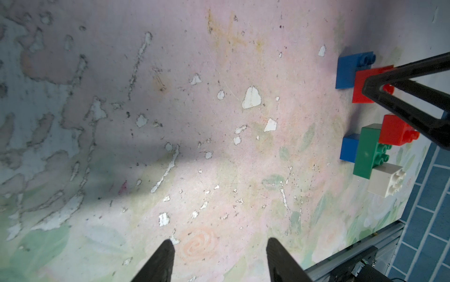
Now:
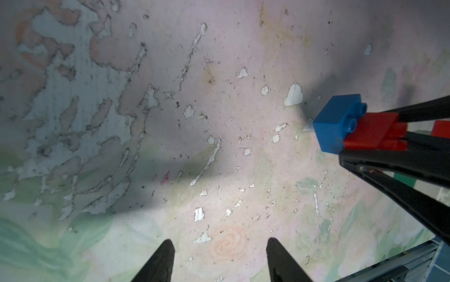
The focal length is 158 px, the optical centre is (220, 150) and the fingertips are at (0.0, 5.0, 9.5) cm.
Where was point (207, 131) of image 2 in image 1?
[163, 139]
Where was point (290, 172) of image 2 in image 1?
[255, 171]
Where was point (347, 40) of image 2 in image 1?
[300, 43]
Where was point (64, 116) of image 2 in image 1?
[1, 134]
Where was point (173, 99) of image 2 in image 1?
[122, 109]
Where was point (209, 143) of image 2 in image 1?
[167, 150]
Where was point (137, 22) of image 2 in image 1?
[73, 34]
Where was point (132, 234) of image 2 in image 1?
[92, 245]
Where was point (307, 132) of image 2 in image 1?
[269, 132]
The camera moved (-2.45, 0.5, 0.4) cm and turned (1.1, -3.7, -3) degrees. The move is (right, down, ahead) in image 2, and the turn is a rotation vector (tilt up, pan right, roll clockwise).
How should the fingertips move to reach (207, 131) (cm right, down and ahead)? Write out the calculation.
In image 1: (163, 139)
Lens distortion: small
With the camera's turn undone = (163, 139) rotated by (-1.1, 3.7, 3) degrees = (175, 140)
Disparity in x = 175 - 207 = -32 px
Pixels from centre = 175 - 220 = -45 px
Depth = (focal length * move right - pixels from centre * move ahead) / disparity = (158 * (-2.45) - (-45) * 0.4) / (-32) = (-387.1 - (-18)) / (-32) = -369.1 / (-32) = 11.5 cm
Right of the camera = (x - centre x) * depth / focal length = (207 - 220) * 11.5 / 158 = -0.9 cm
Down from the camera = (y - centre y) * depth / focal length = (131 - 150) * 11.5 / 158 = -1.4 cm
Offset = (right, down, depth) - fingertips = (-0.9, -1.4, 11.5) - (0.0, 5.0, 9.5) = (-0.9, -6.4, 2.0) cm
Between the fingers? no
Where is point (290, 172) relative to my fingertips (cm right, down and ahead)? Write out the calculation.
In image 1: (255, 171)
Lens distortion: small
With the camera's turn undone = (255, 171) rotated by (-1.1, 3.7, 3) degrees = (265, 177)
Disparity in x = 265 - 290 = -25 px
Pixels from centre = 265 - 220 = 45 px
Depth = (focal length * move right - pixels from centre * move ahead) / disparity = (158 * (-2.45) - 45 * 0.4) / (-25) = (-387.1 - 18) / (-25) = -405.1 / (-25) = 16.2 cm
Right of the camera ≈ 7.3 cm
Down from the camera ≈ 2.1 cm
Offset = (right, down, depth) - fingertips = (7.3, 2.1, 16.2) - (0.0, 5.0, 9.5) = (7.3, -2.9, 6.7) cm
Between the fingers? no
